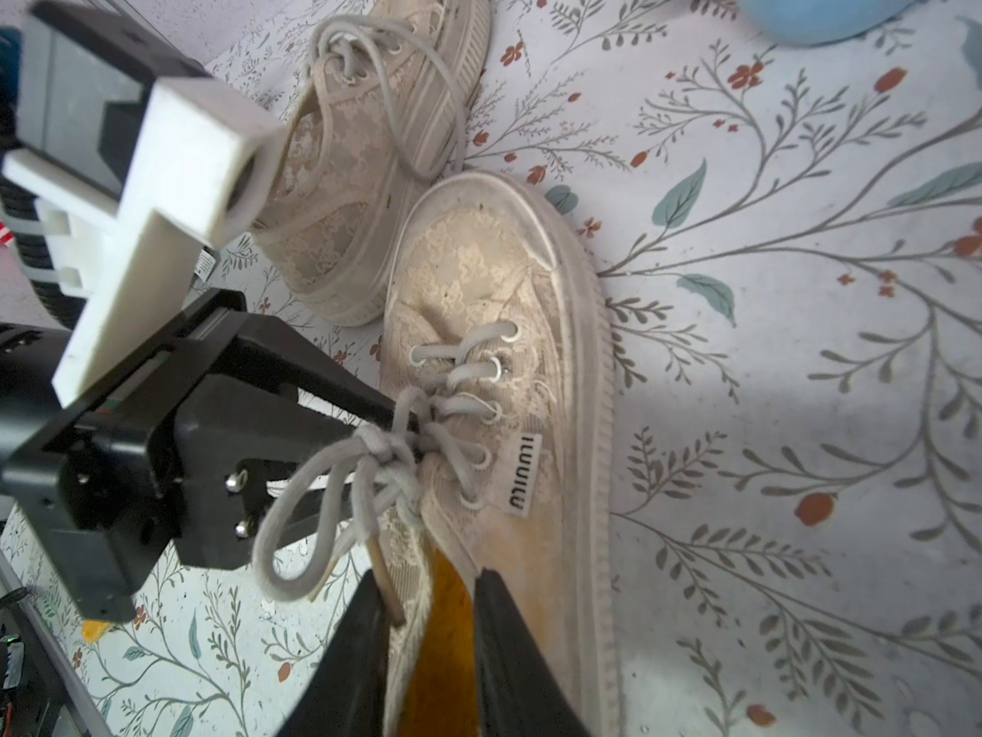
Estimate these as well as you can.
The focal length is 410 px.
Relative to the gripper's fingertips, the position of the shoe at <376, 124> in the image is higher.
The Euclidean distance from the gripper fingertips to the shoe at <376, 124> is 225 mm.
